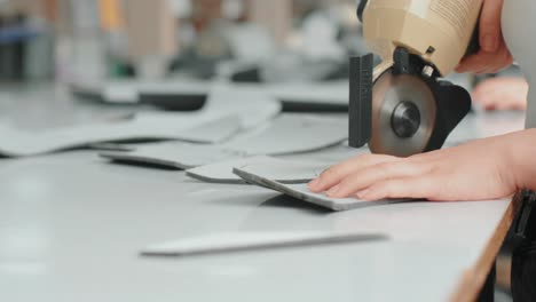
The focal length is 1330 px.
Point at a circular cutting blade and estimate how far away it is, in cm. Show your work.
Pixel: (391, 106)
Edge pixels: (399, 156), (403, 74)
Apparent size = √((403 − 399)² + (156 − 74)²) = 82 px
True size ≈ 8.2 cm
Distance = focal length × true size / apparent size = 1330 × 8.2 / 82 = 133.0 cm
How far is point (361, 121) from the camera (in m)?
1.253
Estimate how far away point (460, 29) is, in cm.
133.9
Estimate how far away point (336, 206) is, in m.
1.144
